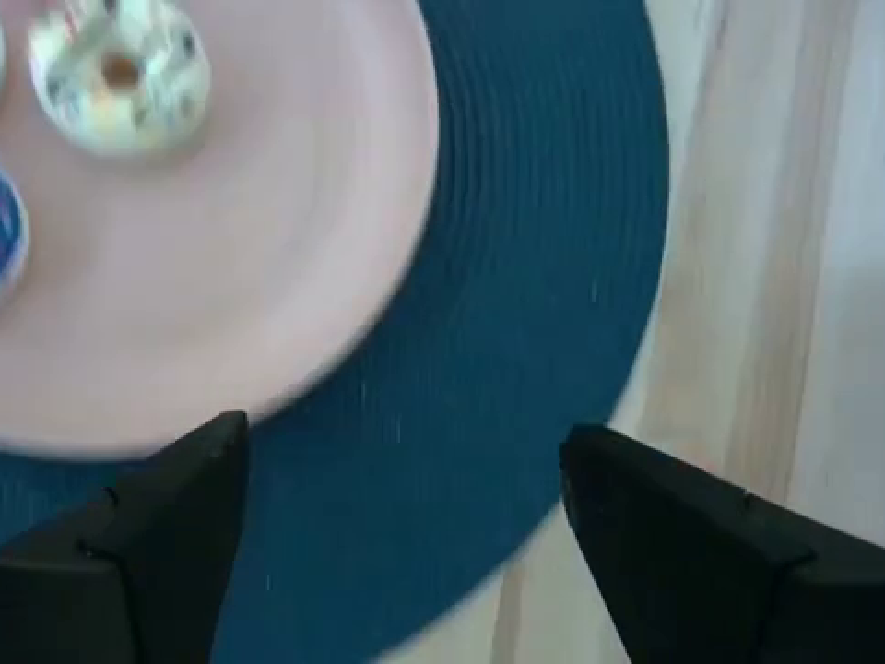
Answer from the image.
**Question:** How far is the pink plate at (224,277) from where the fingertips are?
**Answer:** 103 mm.

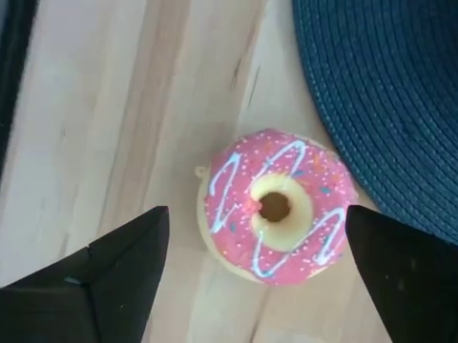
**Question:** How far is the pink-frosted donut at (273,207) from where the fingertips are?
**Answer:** 63 mm.

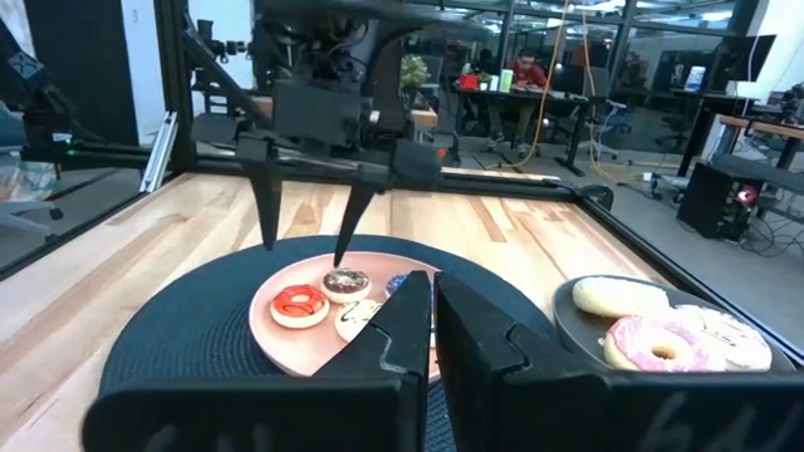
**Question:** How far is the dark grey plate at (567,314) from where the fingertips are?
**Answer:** 336 mm.

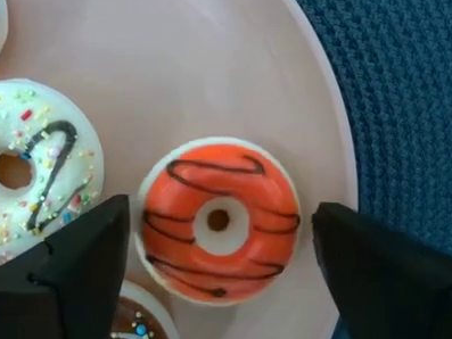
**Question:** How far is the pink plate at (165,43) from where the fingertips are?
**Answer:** 56 mm.

